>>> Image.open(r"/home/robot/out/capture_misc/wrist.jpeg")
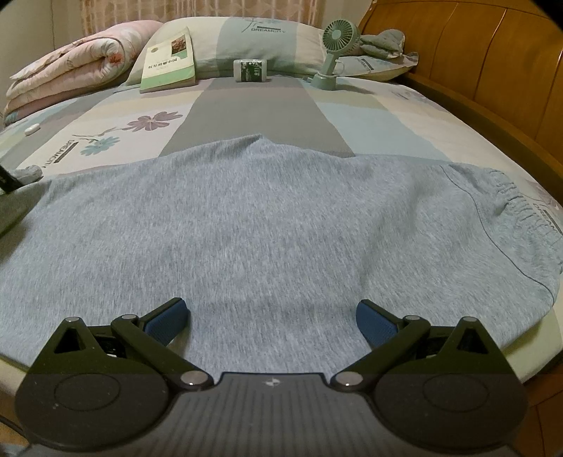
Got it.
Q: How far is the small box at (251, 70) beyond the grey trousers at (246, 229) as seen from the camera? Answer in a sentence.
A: I'd say 38.2 cm.
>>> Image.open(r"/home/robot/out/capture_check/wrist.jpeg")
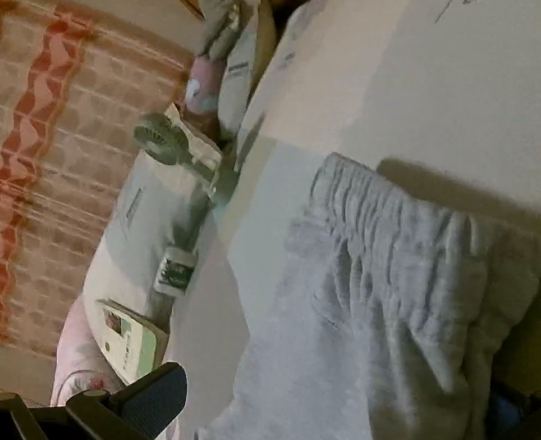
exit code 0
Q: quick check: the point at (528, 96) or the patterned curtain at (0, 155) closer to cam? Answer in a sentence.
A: The point at (528, 96) sits closer.
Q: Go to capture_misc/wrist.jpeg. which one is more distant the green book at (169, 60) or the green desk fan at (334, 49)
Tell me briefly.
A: The green book.
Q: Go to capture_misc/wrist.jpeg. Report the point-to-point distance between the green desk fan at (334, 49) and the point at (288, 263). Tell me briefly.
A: About 62.2 cm, straight-line.
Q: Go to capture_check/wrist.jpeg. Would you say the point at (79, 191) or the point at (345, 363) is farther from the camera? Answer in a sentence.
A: I'd go with the point at (79, 191).
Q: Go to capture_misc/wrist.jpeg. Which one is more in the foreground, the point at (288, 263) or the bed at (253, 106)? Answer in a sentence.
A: The point at (288, 263) is closer to the camera.
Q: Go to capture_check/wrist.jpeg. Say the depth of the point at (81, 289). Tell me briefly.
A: Depth: 258.5 cm.
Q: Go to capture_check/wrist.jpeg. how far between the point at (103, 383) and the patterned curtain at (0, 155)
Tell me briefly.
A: ~197.1 cm
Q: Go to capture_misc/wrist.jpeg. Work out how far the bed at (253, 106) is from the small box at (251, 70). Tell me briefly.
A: Straight line: 23.7 cm.
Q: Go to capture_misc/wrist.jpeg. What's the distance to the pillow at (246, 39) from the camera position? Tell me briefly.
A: 61.8 cm or so.
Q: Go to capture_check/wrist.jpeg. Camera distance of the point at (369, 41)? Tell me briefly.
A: 36.3 cm.
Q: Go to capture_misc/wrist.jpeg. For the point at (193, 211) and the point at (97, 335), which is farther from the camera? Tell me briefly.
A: Looks like the point at (193, 211).
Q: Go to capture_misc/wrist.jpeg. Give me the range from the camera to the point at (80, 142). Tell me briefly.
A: Roughly 35.7 cm.
